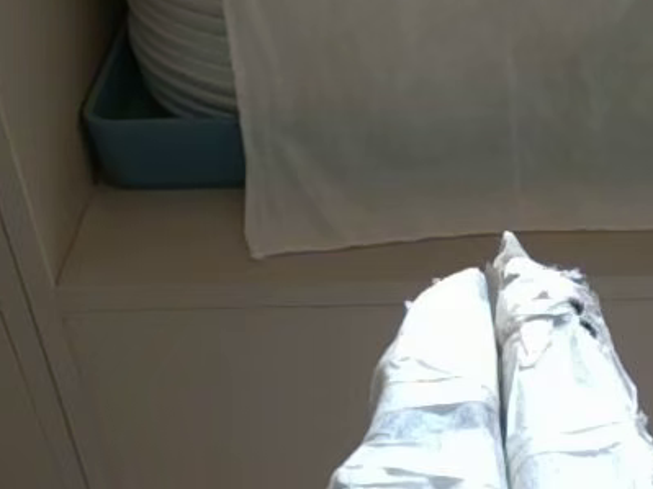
Prompt: what is distance of the spot at pixel x=171, y=121 to the camera
Use mm.
Response: roughly 559 millimeters

Prompt: I'm wondering how far the spot at pixel x=203, y=412 is from the spot at pixel x=207, y=98. Use mm.
Response: roughly 165 millimeters

Prompt: Quick one: depth of the spot at pixel x=319, y=270, in mm?
Response: roughly 517 millimeters

Prompt: Distance of the spot at pixel x=203, y=412 from the lens, in mm?
Response: roughly 558 millimeters

Prompt: What is the depth value of the spot at pixel x=167, y=394, in mm?
Response: roughly 551 millimeters

Prompt: Let me check the distance from the spot at pixel x=167, y=394 to the spot at pixel x=171, y=121. Use mm.
Response: roughly 142 millimeters

